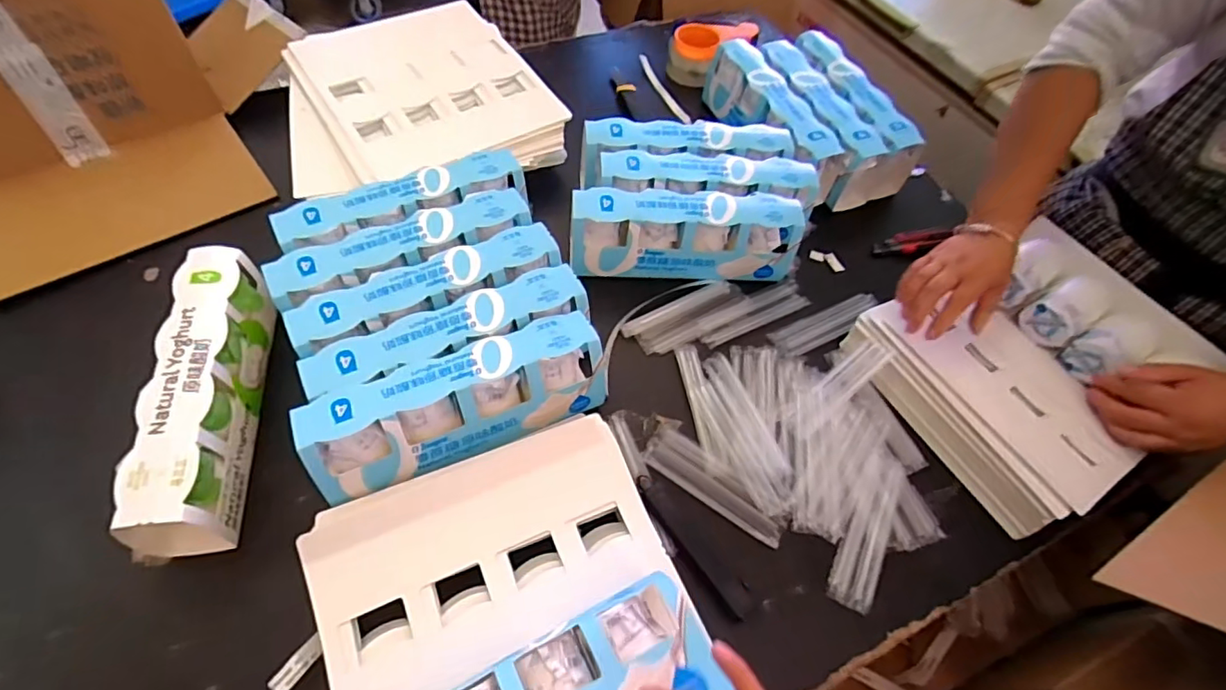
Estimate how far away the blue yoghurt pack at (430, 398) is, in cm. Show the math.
Endpoints: (300, 460), (602, 352)
Actual size ≈ 30.3 cm
Apparent size = √((602 − 300)² + (460 − 352)²) = 321 px
Focal length ≈ 560 px
Distance from the camera = focal length × actual size ÷ apparent size = 560 × 30.3 ÷ 321 = 52.9 cm
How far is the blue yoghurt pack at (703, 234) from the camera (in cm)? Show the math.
Endpoints: (570, 231), (803, 238)
Actual size ≈ 28.6 cm
Apparent size = √((803 − 570)² + (238 − 231)²) = 233 px
Distance from the camera = focal length × actual size ÷ apparent size = 560 × 28.6 ÷ 233 = 68.7 cm
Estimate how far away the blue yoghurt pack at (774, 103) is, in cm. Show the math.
Endpoints: (713, 59), (842, 171)
Actual size ≈ 24.8 cm
Apparent size = √((842 − 713)² + (171 − 59)²) = 171 px
Distance from the camera = focal length × actual size ÷ apparent size = 560 × 24.8 ÷ 171 = 81.2 cm
